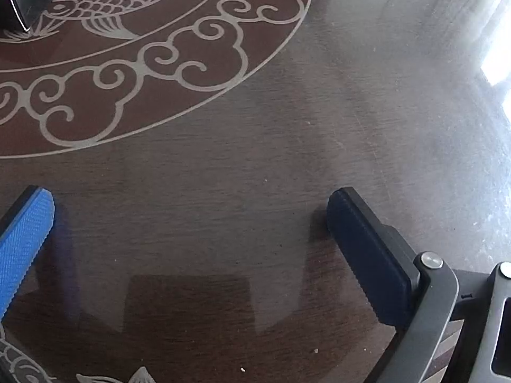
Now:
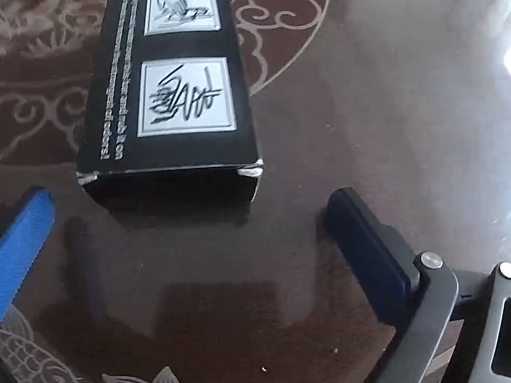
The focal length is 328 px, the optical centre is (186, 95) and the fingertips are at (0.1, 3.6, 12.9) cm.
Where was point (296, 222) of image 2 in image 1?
[276, 220]
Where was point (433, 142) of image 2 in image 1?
[413, 143]
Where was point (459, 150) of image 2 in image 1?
[439, 153]
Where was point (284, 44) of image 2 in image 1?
[265, 38]
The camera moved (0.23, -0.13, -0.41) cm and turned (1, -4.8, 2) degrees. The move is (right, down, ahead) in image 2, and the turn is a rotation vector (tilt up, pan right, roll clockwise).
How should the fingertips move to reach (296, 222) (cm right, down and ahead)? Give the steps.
In image 1: (276, 220)
Lens distortion: too large to triangulate
Depth: about 11.3 cm
Right of the camera: about 4.2 cm
Down from the camera: about 4.8 cm
Offset = (right, down, depth) - fingertips = (4.2, 4.8, 11.3) - (0.1, 3.6, 12.9) = (4.1, 1.2, -1.6) cm
Between the fingers? maybe
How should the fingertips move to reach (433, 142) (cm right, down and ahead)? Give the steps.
In image 1: (413, 143)
Lens distortion: too large to triangulate
Depth: about 12.4 cm
Right of the camera: about 11.9 cm
Down from the camera: about 2.3 cm
Offset = (right, down, depth) - fingertips = (11.9, 2.3, 12.4) - (0.1, 3.6, 12.9) = (11.8, -1.3, -0.5) cm
Between the fingers? no
